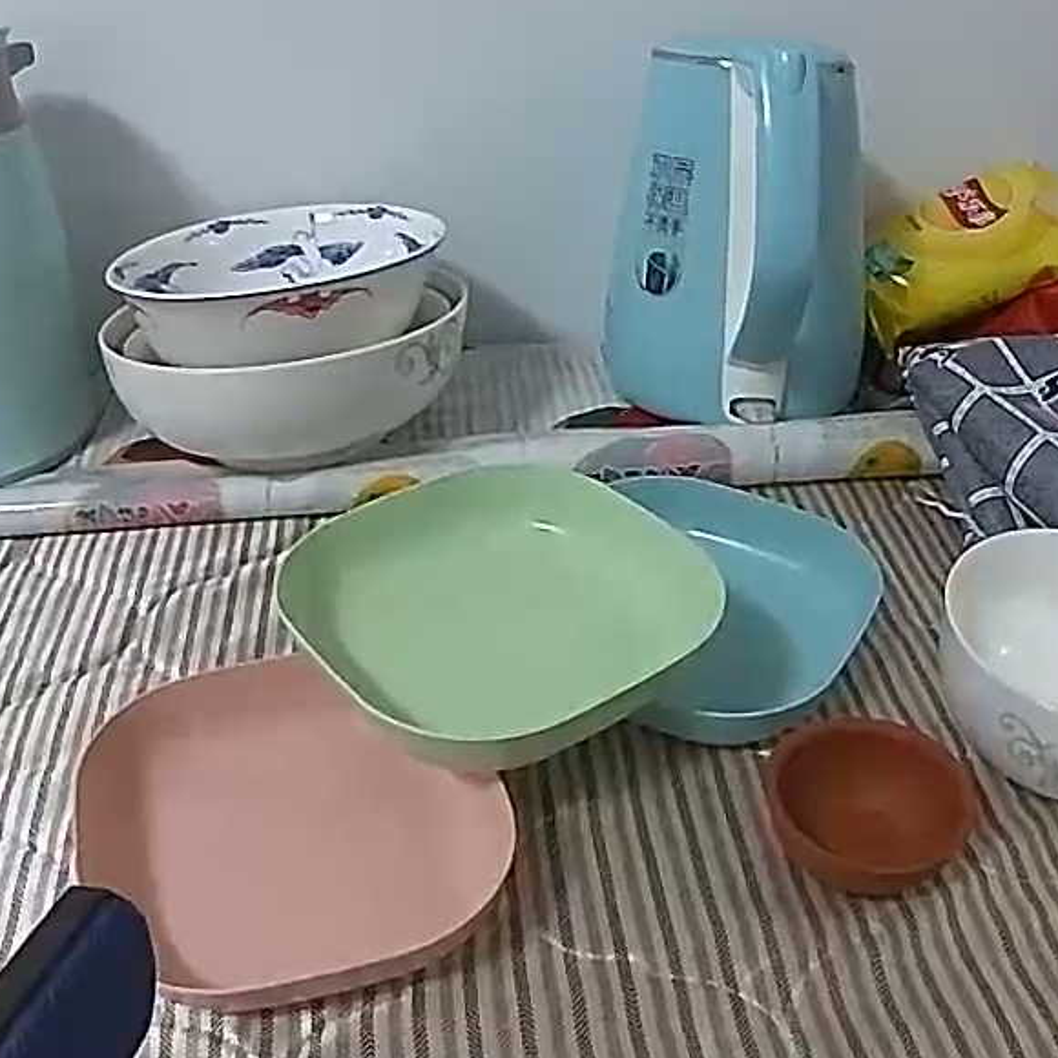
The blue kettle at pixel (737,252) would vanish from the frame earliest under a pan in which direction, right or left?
left
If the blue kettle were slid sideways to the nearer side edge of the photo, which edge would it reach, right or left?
right
